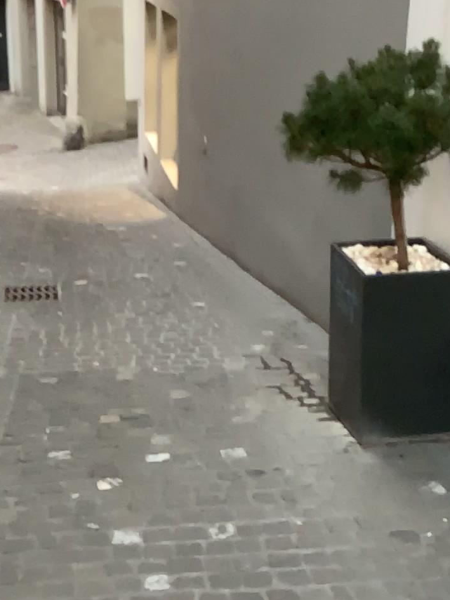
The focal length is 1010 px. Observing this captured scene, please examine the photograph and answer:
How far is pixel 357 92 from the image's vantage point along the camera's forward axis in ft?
12.7

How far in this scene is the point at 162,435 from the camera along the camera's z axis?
416cm

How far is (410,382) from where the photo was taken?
13.2ft

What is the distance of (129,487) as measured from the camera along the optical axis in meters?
3.65

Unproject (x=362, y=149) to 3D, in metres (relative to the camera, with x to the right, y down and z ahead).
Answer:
(0.51, -0.56, 3.82)

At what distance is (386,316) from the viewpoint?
3910mm

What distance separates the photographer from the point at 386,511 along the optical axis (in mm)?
3424

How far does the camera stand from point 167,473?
12.4 feet

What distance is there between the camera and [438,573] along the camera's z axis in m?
3.00

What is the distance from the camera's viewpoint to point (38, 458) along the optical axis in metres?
3.90
